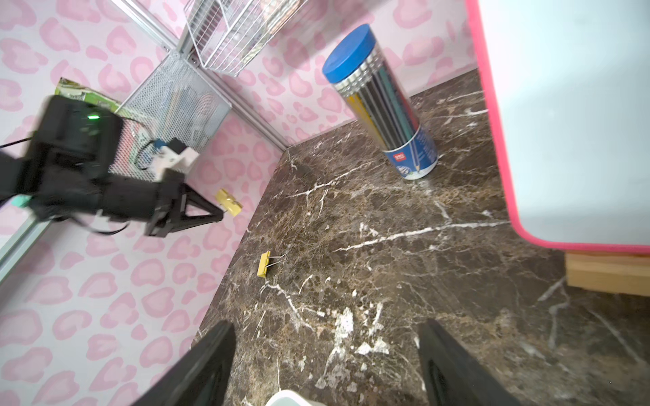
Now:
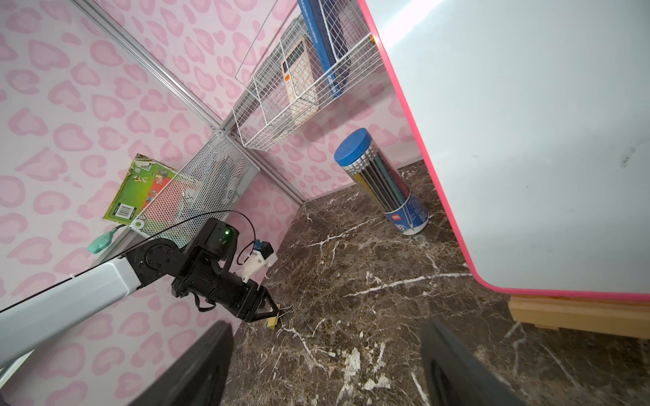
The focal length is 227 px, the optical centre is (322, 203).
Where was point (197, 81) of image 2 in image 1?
out of view
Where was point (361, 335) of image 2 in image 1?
[353, 294]
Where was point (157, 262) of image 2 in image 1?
moved
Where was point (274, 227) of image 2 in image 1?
[255, 177]
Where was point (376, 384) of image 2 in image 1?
[372, 348]
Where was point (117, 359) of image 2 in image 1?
[83, 322]
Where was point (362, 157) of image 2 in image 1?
[361, 68]
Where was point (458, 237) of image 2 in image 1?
[505, 170]
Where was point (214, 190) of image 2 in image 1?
[174, 130]
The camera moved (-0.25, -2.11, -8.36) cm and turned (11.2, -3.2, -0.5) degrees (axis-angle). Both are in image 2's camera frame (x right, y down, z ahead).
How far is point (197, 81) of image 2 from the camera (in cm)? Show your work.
Match in image 1: out of view, so can't triangulate
Estimated depth ≈ 71.6 cm
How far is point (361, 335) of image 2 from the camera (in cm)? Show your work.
Match in image 1: (353, 294)
Lens distortion: small, but non-square pixels can throw off triangulation
Estimated depth ≈ 38.9 cm
